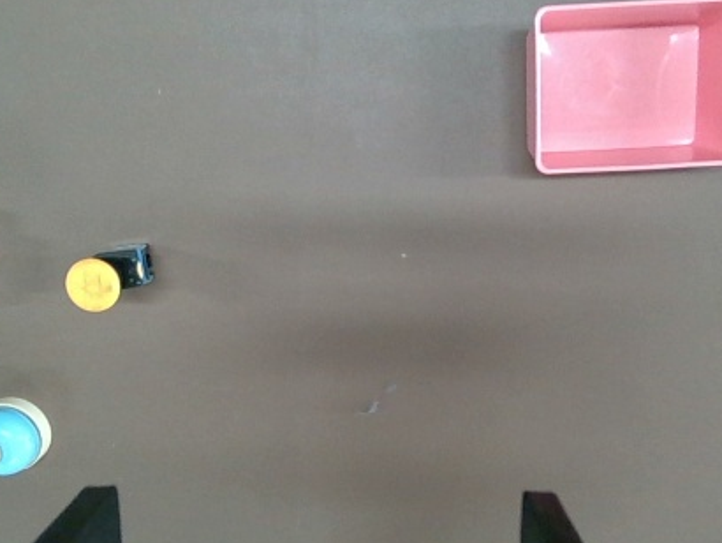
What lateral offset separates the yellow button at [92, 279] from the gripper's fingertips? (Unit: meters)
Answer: 0.186 meters to the left.
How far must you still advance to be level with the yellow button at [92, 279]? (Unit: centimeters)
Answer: Around 32.6 centimeters.
